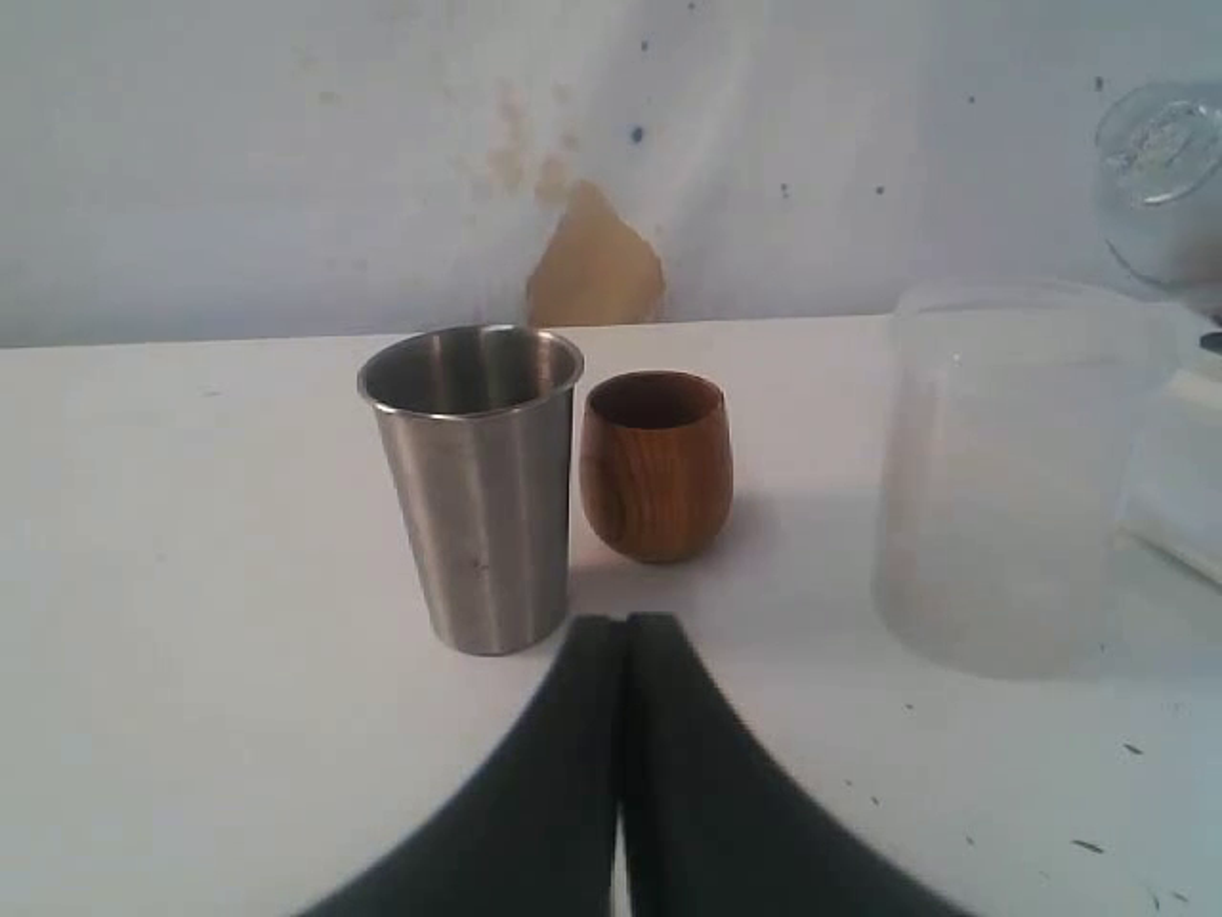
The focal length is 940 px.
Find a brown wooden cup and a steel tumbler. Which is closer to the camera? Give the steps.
Brown wooden cup: pixel (655, 463), depth ≈ 42.8 cm
Steel tumbler: pixel (478, 490), depth ≈ 35.0 cm
Compare the depths: 35.0 < 42.8
Closer to the camera: steel tumbler
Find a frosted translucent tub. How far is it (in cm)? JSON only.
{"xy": [1001, 478], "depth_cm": 33.3}
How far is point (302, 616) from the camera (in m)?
0.43
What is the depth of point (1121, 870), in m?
0.31
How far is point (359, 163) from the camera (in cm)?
68.8
